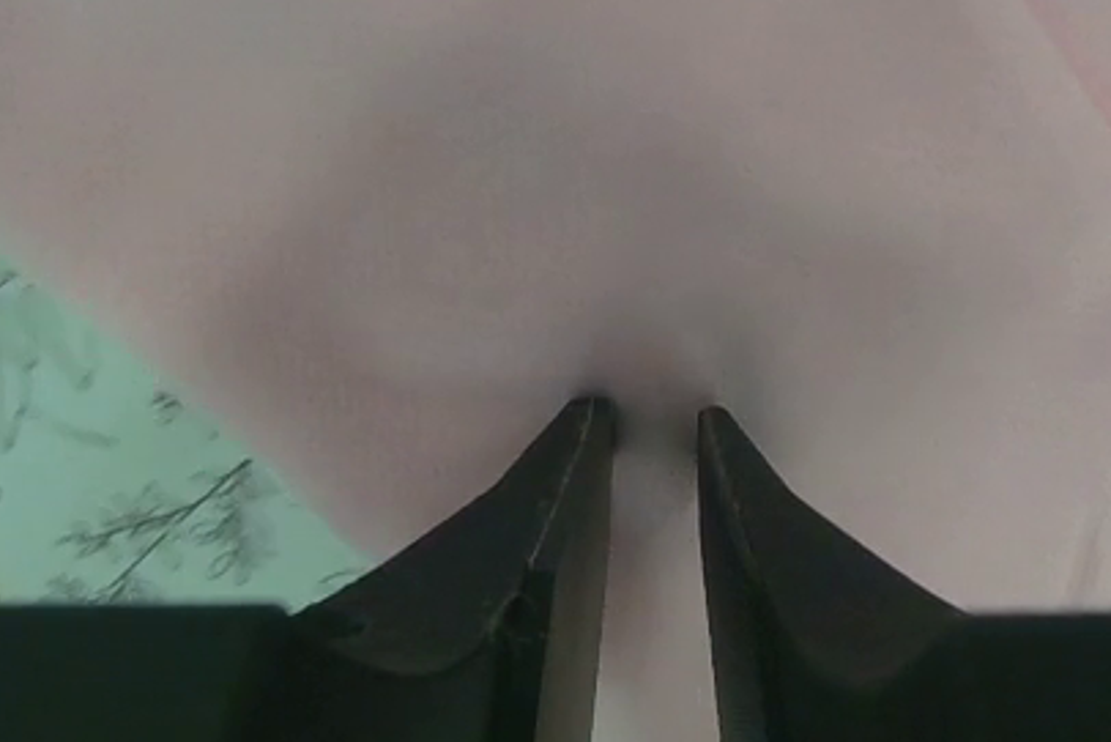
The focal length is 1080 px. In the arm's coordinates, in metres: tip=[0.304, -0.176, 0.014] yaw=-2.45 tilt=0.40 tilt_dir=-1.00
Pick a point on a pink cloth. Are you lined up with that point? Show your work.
Pink cloth: at (986, 61)
Going straight down, the gripper lands at: (646, 418)
Error right in the image ~ 0.041 m
Error up in the image ~ 0.051 m
Image right, in the arm's axes = (cos(yaw), sin(yaw)) = (cos(-2.45), sin(-2.45)) = (-0.770, -0.638)
Image up, in the arm's axes = (-sin(yaw), cos(yaw)) = (0.638, -0.770)
Move = error right * image right + error up * image up = 0.041 * (-0.770, -0.638) + 0.051 * (0.638, -0.770) = (0.001, -0.065) m
Target = tip + move = (0.304, -0.176) + (0.001, -0.065) = (0.305, -0.241) m
Distance to move = sqrt(0.001**2 + (-0.065)**2) = 0.065 m
Lined up (within 0.02 m)? 0.065 >= 0.02, so no
